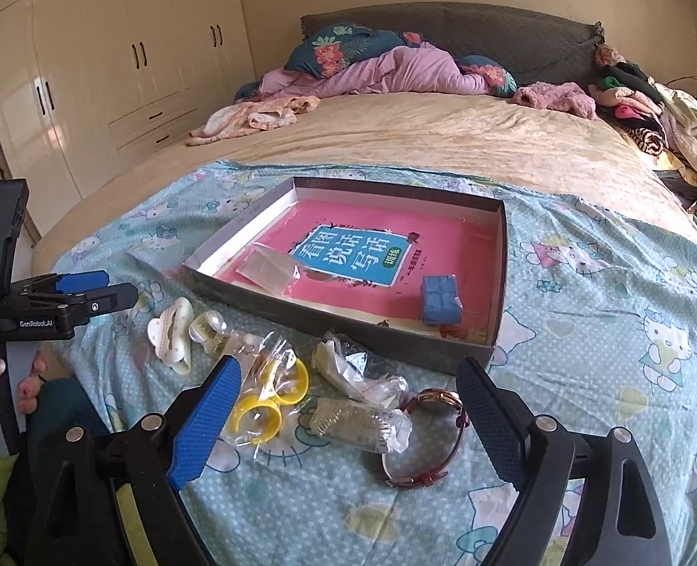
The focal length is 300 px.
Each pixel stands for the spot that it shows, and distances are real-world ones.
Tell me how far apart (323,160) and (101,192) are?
91.7 cm

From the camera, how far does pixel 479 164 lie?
0.50 metres

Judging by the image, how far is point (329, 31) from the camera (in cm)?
113.6

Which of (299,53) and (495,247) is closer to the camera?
(495,247)

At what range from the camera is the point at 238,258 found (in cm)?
34.9

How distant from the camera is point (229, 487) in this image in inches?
6.54

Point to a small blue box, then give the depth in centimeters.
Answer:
(441, 300), 23.1 centimeters

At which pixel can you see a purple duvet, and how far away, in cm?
(401, 72), 119.1 cm

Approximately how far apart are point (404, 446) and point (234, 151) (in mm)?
836

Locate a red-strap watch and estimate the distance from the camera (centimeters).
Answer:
(430, 432), 18.7 centimeters

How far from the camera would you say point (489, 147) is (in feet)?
1.89

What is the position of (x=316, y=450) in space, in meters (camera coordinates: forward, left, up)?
(0.185, 0.022, -0.115)

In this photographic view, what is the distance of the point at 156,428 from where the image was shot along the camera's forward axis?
68mm

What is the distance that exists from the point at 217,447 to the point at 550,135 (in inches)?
39.88

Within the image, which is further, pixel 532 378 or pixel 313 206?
pixel 313 206

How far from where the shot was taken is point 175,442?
0.215 feet

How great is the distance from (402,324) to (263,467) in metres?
0.16

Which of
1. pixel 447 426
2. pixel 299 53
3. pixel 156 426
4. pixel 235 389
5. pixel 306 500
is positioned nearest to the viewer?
pixel 156 426

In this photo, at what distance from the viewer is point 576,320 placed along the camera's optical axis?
8.72 inches

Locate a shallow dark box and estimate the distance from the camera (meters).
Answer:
(346, 323), 0.217 meters

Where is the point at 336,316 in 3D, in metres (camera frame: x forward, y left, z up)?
(0.215, 0.009, -0.024)
